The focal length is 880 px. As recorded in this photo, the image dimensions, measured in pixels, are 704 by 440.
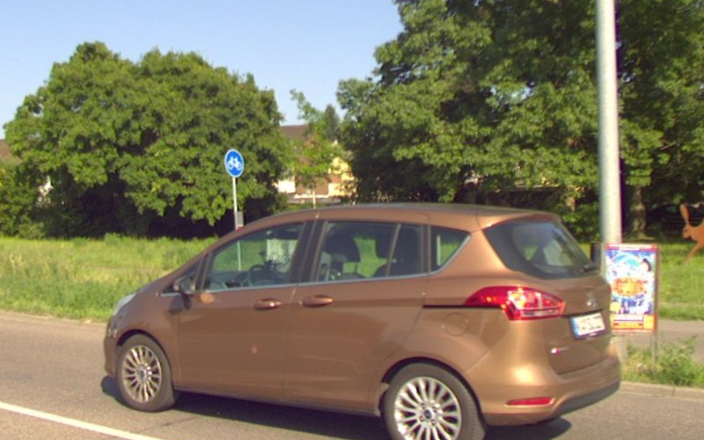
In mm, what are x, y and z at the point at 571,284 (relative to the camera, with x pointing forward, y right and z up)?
(4997, 1148, -332)

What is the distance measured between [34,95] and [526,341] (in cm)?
4838

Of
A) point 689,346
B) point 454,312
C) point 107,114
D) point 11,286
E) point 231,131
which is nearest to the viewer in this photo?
point 689,346

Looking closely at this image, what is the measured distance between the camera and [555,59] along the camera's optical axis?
123ft

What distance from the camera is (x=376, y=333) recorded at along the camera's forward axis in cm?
548

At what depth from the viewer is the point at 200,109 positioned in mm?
44330

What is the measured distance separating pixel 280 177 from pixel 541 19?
16218 mm

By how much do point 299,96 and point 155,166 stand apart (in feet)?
25.8

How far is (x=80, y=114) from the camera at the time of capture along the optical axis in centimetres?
4271

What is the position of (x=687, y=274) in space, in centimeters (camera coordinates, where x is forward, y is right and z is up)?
(480, 166, -27)

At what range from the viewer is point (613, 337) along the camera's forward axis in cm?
484

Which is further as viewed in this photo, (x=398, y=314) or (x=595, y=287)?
(x=398, y=314)

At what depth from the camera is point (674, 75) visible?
121 feet

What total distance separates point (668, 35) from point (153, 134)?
26107 millimetres

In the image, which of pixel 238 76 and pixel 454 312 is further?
pixel 238 76

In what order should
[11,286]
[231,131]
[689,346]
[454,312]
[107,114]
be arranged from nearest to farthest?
[689,346]
[454,312]
[11,286]
[107,114]
[231,131]

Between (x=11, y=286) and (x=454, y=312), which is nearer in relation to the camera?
(x=454, y=312)

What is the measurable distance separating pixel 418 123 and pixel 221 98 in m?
11.6

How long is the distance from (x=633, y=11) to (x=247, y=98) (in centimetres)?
1781

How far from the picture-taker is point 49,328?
11.7 m

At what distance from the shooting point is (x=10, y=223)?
58.2m

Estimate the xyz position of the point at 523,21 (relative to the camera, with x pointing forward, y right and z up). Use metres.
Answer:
(37.70, 6.84, 7.92)

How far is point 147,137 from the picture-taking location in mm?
48096
